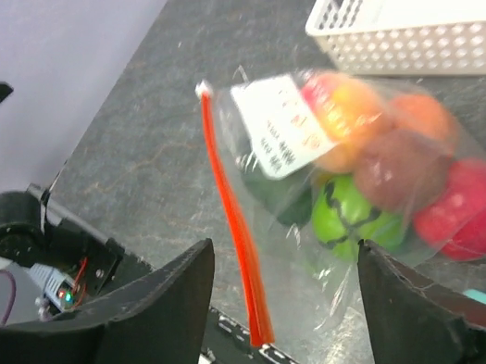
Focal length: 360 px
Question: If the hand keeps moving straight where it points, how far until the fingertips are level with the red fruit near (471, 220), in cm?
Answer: 6.5

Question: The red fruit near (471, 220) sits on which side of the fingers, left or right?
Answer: right

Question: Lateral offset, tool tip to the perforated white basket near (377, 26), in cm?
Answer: 8.9 right

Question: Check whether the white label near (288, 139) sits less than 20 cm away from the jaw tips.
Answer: yes

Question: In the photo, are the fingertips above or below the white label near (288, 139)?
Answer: below

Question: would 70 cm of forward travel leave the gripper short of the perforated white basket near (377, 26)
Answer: no

